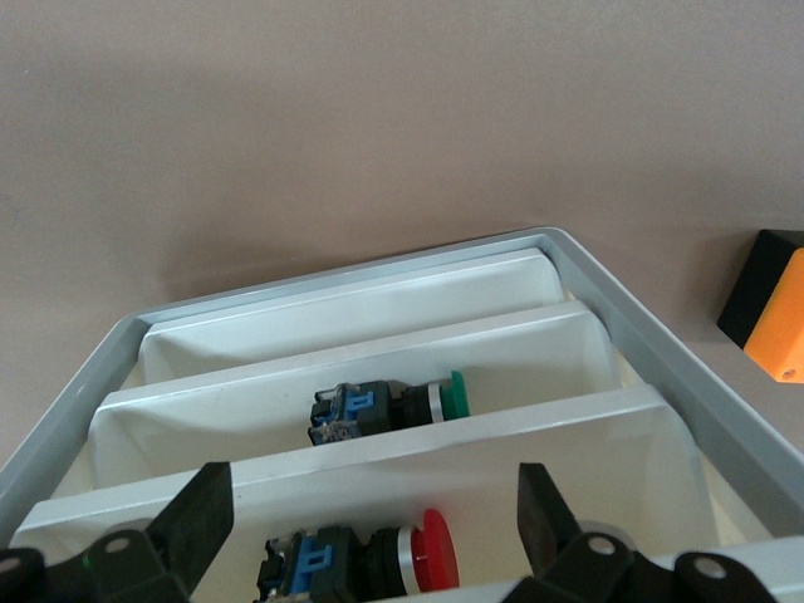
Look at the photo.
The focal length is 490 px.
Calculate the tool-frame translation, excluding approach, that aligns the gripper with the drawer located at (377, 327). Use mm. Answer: 8 millimetres to the left and 36 millimetres up
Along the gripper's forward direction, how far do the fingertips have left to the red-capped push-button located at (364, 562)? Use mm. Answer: 24 millimetres
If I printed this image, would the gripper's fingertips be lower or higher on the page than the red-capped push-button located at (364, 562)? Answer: higher
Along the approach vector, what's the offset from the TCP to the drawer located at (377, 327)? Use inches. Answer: 6.0 inches
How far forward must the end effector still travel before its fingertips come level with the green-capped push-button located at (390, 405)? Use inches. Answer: 3.0 inches
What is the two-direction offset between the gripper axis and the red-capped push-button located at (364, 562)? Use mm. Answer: 6 millimetres to the left and 41 millimetres down
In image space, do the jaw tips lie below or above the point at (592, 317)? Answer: below
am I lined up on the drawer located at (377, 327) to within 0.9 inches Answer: no
